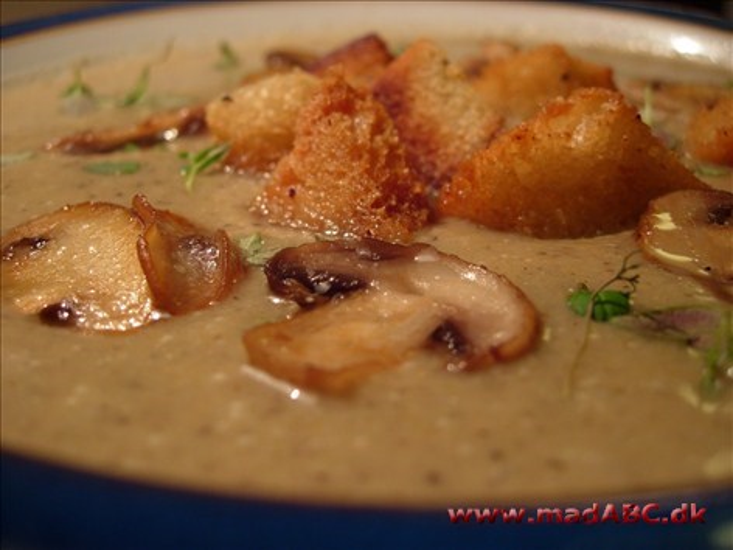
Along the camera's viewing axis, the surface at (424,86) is 21.7 cm out.
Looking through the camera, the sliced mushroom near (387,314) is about 16.5 cm away.
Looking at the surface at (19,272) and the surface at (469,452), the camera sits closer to the surface at (469,452).
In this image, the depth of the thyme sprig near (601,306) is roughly 16.9 cm.
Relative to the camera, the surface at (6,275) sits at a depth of 18.0 cm.
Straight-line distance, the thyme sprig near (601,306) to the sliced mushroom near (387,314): 2.6 cm.
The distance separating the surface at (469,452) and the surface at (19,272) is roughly 6.8 cm.
